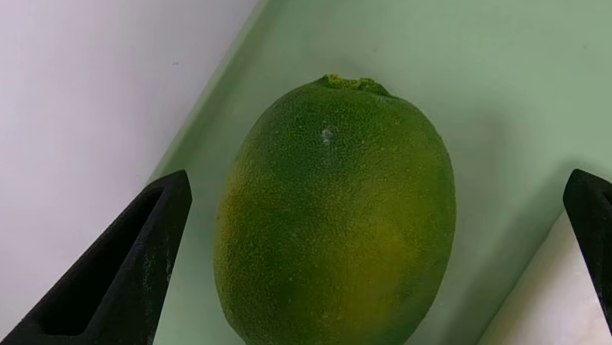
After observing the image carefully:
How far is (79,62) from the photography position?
19.2cm

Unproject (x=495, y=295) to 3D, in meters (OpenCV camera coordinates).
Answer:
(0.066, 0.043, 0.164)

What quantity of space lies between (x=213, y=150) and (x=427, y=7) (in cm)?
9.2

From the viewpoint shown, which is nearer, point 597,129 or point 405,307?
point 405,307

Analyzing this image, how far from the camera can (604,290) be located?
9.5cm

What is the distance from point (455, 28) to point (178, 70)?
102 mm

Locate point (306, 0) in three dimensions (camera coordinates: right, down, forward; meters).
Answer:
(0.000, -0.062, 0.182)

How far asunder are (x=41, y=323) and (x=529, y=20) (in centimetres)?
17.2

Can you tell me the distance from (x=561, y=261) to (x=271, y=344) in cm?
8.9

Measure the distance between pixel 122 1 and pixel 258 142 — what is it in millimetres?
103

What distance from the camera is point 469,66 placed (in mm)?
173

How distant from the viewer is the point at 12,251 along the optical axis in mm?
187

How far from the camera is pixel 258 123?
5.30 inches

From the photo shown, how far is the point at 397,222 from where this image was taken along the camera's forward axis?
112mm

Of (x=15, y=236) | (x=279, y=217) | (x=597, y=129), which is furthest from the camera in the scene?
(x=15, y=236)

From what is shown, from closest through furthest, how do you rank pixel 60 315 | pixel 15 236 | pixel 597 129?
pixel 60 315 → pixel 597 129 → pixel 15 236

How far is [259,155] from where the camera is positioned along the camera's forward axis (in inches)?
4.85

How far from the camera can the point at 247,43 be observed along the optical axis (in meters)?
0.185

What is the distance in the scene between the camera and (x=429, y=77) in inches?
6.86

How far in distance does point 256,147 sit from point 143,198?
33mm

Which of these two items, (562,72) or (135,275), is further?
(562,72)

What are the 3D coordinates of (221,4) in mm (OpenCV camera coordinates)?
(-31, -62, 188)

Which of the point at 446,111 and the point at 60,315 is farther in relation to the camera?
the point at 446,111
